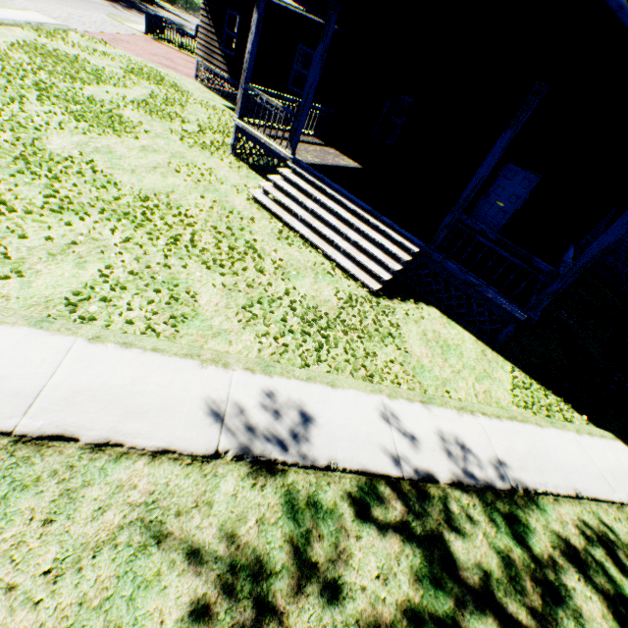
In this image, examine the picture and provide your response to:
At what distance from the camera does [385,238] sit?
305 inches

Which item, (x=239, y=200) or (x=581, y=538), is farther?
(x=239, y=200)

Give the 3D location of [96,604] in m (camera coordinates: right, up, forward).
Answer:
(-1.52, -2.03, 2.19)

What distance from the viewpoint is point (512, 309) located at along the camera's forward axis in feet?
21.8

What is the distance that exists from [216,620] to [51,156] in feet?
26.9

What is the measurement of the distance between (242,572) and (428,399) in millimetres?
3491

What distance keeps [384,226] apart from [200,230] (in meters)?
4.32

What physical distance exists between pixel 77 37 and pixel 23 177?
50.8 feet

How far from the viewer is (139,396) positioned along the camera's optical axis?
11.1ft

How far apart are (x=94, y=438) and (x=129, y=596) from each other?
1.31 metres

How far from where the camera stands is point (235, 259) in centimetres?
613

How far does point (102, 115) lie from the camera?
8.98 metres

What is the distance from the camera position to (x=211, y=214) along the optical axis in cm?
693

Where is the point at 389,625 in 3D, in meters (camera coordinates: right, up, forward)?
(0.65, -2.68, 2.71)

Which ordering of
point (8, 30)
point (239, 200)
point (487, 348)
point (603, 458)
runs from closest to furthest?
point (603, 458)
point (487, 348)
point (239, 200)
point (8, 30)

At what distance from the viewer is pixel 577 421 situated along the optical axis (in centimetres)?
631

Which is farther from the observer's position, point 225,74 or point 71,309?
point 225,74

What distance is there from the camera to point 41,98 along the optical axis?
8117mm

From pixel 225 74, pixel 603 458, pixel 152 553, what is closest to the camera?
pixel 152 553

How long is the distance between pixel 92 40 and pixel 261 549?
22895mm

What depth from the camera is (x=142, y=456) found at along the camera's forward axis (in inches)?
117

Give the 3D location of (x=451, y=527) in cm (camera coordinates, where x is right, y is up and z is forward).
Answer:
(157, -243, 357)
